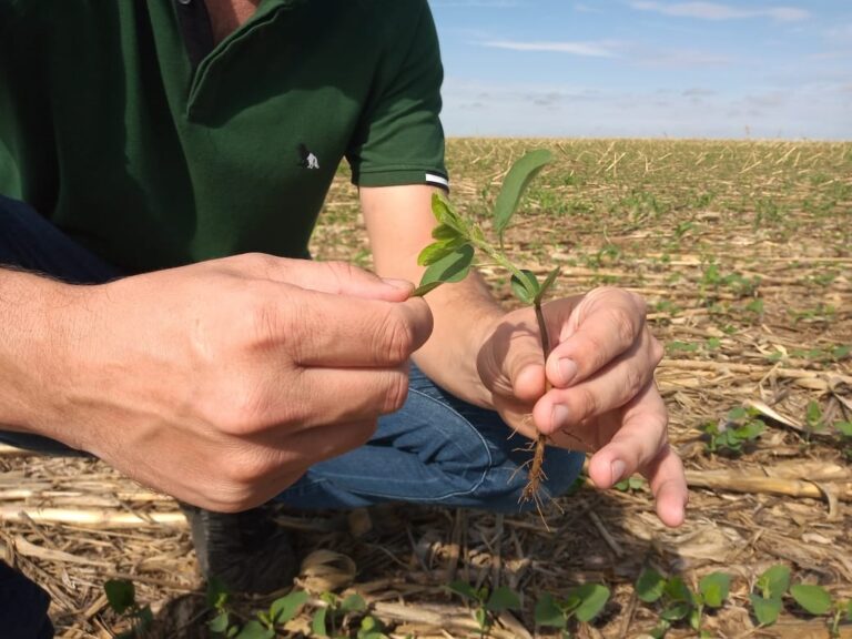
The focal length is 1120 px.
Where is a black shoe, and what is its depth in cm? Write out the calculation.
Position in the image: (243, 548)
Endpoints: (181, 509), (294, 575)
Apparent size = √((294 - 181)² + (575 - 509)²) = 131 px
Real size ≈ 8.4 cm
Depth = focal length × real size / apparent size = 1120 × 8.4 / 131 = 71.8 cm
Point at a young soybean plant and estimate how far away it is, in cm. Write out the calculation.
Position in the image: (474, 240)
Endpoints: (510, 170), (534, 496)
Apparent size = √((534 - 510)² + (496 - 170)²) = 327 px
Real size ≈ 14.1 cm
Depth = focal length × real size / apparent size = 1120 × 14.1 / 327 = 48.3 cm
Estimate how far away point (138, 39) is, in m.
0.68
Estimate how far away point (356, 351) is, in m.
0.45
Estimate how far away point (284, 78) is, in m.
0.71
